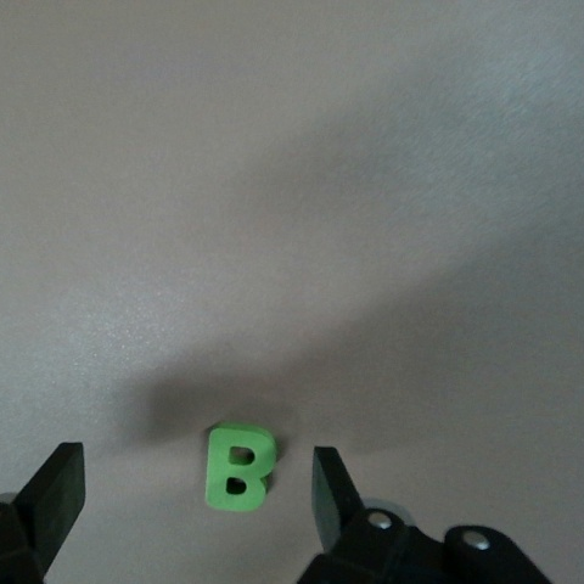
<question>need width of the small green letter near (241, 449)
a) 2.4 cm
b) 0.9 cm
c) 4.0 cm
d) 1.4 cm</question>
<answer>a</answer>
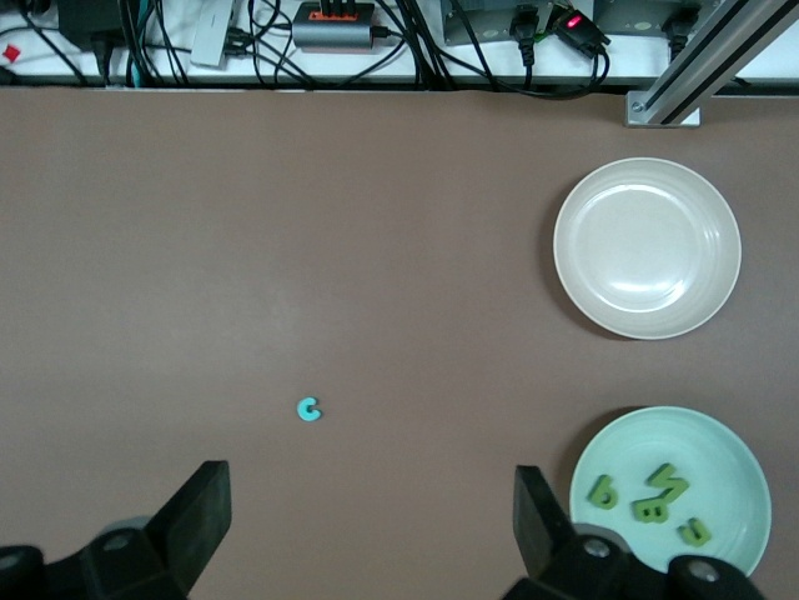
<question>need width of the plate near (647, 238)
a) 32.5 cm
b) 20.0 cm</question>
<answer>b</answer>
